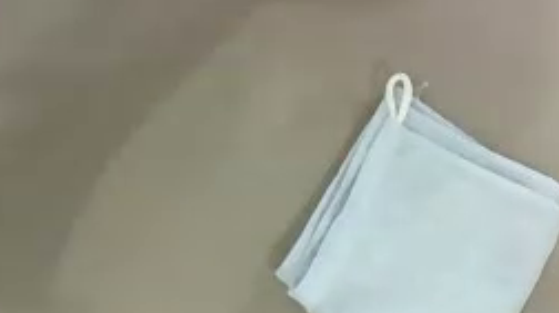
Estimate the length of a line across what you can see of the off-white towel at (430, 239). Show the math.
Actual size ≈ 17.4 cm
Edges: (331, 180), (527, 298)
Size in pixels = √((527 − 331)² + (298 − 180)²) = 229 px
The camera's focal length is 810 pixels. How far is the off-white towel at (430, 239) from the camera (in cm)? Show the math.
Distance from the camera = focal length × actual size ÷ size in pixels = 810 × 17.4 ÷ 229 = 61.5 cm
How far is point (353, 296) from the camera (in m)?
0.56
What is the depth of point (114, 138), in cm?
62.7
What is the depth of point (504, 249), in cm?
58.5
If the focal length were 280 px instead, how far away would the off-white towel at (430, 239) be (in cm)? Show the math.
Distance from the camera = focal length × actual size ÷ size in pixels = 280 × 17.4 ÷ 229 = 21.3 cm
